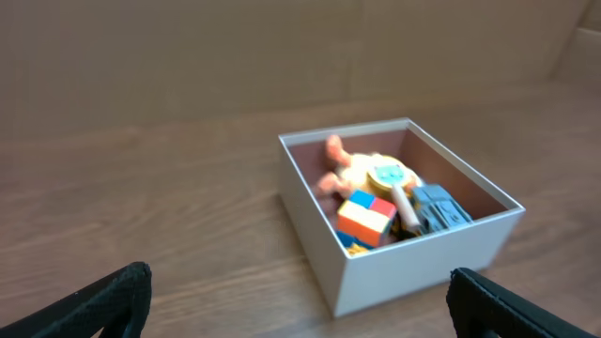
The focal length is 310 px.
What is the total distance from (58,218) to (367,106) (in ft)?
1.881

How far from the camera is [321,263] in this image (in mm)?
299

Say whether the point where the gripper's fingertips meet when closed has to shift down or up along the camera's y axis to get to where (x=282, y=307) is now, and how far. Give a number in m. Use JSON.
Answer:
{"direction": "down", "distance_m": 0.099}

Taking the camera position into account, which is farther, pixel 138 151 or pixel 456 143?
pixel 456 143

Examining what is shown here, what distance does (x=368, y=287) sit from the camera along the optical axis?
0.274m

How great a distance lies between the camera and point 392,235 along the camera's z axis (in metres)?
0.369

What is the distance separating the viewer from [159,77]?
52.4cm

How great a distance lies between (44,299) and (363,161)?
0.366 meters

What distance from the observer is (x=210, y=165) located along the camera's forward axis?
474 millimetres

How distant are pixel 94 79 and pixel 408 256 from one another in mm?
535

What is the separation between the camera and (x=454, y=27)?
2.211ft

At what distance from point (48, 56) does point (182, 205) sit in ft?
1.035

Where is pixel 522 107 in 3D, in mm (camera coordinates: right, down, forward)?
(524, -149, 714)

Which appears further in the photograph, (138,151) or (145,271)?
(138,151)

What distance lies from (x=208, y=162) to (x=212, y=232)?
146mm

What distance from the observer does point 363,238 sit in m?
0.323

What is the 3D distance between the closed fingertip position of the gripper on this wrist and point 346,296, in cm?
19.6

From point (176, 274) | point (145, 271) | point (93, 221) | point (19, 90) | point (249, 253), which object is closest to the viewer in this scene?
point (145, 271)

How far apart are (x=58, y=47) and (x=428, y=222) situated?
1.849 feet

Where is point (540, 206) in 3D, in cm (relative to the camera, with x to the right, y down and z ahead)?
(34.2, 5.1, 43.1)

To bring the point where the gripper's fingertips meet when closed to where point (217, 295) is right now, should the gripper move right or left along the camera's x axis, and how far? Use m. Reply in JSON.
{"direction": "left", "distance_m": 0.082}

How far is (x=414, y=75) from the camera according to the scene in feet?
2.333

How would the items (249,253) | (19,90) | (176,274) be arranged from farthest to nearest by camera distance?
(19,90) > (249,253) > (176,274)

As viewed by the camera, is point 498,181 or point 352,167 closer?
point 352,167

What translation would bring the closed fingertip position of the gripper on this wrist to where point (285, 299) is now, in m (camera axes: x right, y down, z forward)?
(-0.015, 0.095, 0.206)

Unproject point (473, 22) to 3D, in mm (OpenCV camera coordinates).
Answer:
(391, -336, 684)

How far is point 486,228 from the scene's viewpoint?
0.278 metres
